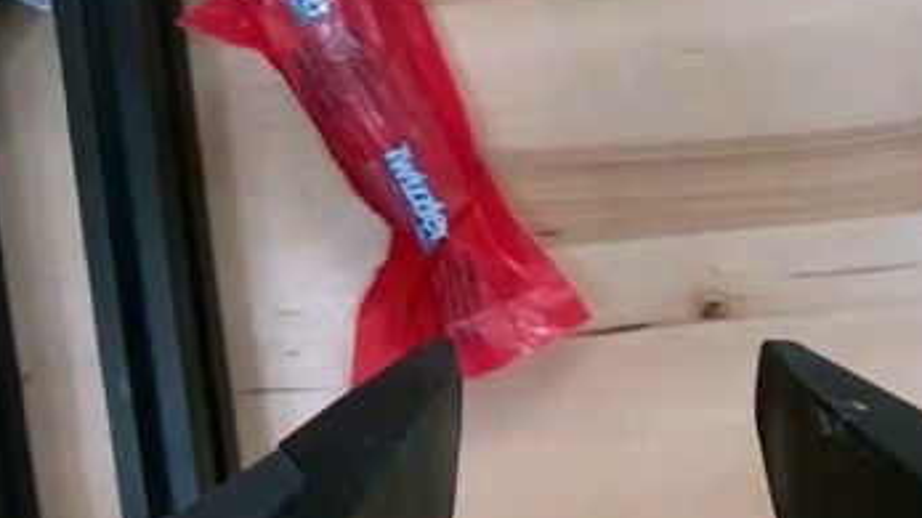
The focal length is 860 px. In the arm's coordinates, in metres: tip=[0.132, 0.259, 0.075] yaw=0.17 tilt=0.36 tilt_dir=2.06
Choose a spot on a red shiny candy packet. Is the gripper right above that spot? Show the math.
Red shiny candy packet: pixel (317, 3)
Going straight down, the gripper lands at: (630, 315)
Error right in the picture ~ -0.064 m
Error up in the picture ~ 0.068 m
Picture right, in the arm's axes = (cos(yaw), sin(yaw)) = (cos(0.17), sin(0.17)) = (0.986, 0.169)
Picture up, in the arm's axes = (-sin(yaw), cos(yaw)) = (-0.169, 0.986)
Move = error right * picture right + error up * picture up = -0.064 * (0.986, 0.169) + 0.068 * (-0.169, 0.986) = (-0.075, 0.056) m
New position = tip + move = (0.132, 0.259) + (-0.075, 0.056) = (0.057, 0.315) m
Length of the move = sqrt((-0.075)**2 + 0.056**2) = 0.094 m
Lined up (within 0.02 m)? 0.094 >= 0.02, so no
